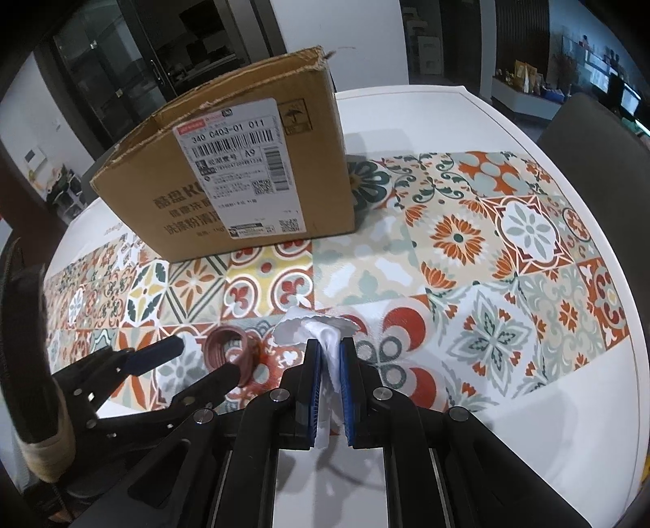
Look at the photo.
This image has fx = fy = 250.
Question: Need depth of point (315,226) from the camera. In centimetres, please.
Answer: 21.9

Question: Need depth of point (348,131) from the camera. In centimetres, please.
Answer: 33.4

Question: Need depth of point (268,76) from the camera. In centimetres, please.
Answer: 19.8

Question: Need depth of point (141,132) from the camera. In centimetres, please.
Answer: 20.1

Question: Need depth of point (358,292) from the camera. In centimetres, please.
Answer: 20.2

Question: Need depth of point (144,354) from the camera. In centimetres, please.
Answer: 14.4

